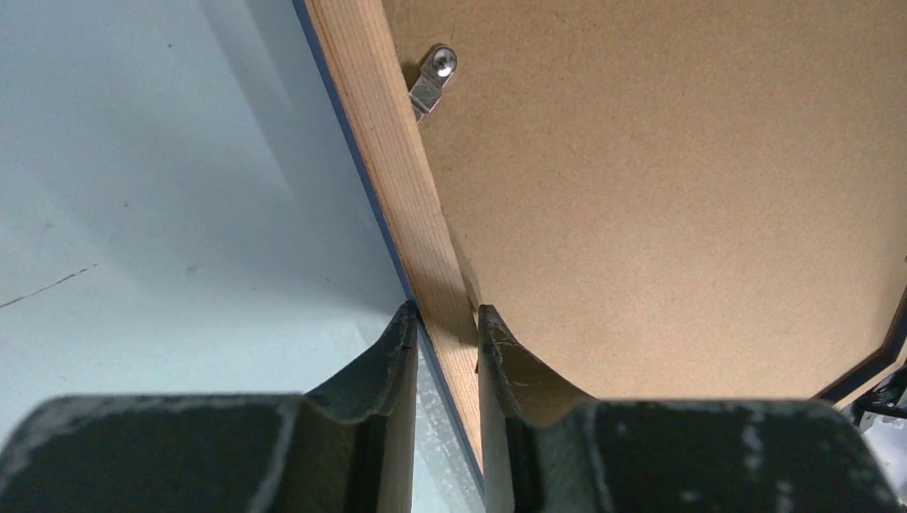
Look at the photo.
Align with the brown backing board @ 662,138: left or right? right
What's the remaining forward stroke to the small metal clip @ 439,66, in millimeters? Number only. 29
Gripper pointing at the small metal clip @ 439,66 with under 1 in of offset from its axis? No.
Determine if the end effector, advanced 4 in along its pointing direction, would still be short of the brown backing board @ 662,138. No.
